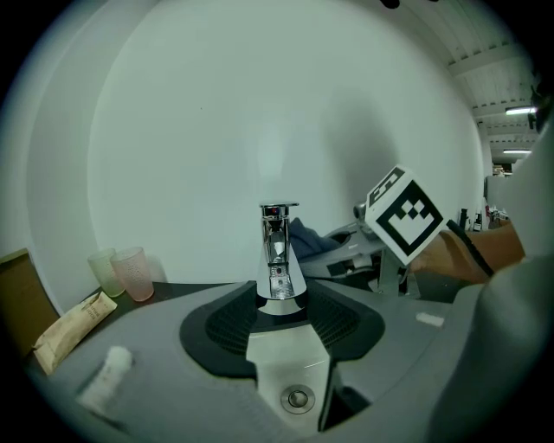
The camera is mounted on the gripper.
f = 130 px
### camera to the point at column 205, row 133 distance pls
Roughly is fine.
21 centimetres.

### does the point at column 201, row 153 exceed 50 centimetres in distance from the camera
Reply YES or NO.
NO.

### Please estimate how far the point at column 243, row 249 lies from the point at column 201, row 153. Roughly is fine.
21 centimetres.

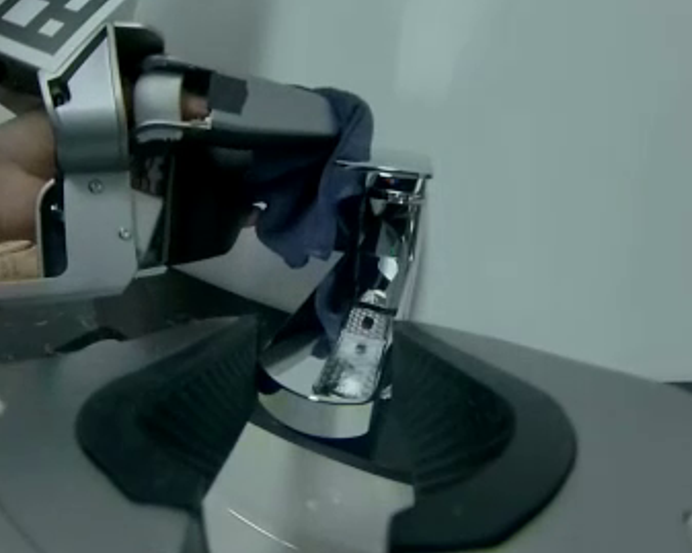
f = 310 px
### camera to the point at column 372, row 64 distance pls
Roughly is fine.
20 centimetres.

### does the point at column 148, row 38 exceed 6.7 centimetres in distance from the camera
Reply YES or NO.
YES.

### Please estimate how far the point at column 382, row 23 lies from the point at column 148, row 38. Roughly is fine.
18 centimetres.

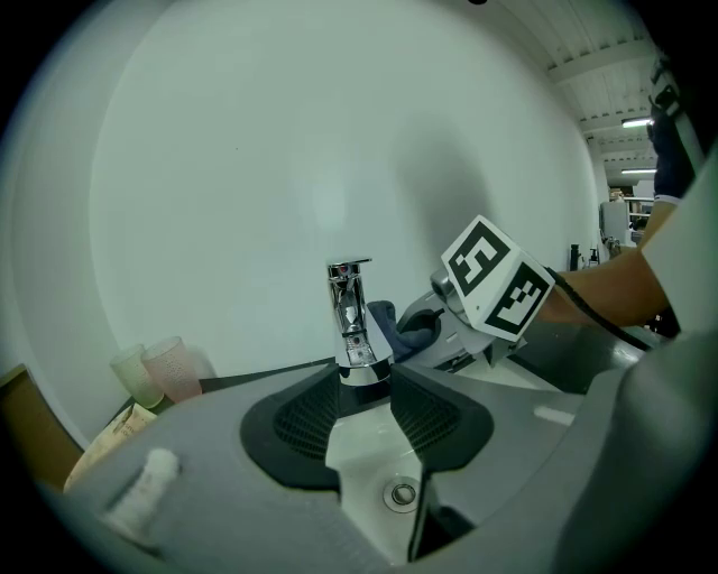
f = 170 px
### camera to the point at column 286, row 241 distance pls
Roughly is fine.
24 centimetres.

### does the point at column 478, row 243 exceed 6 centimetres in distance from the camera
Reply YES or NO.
YES.

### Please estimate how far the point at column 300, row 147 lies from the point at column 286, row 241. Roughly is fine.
16 centimetres.

